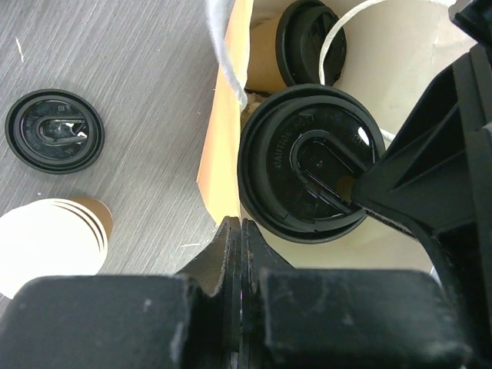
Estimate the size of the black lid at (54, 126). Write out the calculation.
Actual size ≈ 8.7 cm
Edges: (54, 90), (54, 173)
Size in pixels = 173 − 90 = 83 px
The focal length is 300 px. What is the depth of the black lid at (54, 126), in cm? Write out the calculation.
Depth = focal length × actual size / size in pixels = 300 × 8.7 / 83 = 31.4 cm
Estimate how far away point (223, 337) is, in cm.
6.1
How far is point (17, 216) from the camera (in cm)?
24.2
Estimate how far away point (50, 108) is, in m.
0.301
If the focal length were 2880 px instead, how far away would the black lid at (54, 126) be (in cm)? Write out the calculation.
Depth = focal length × actual size / size in pixels = 2880 × 8.7 / 83 = 301.9 cm
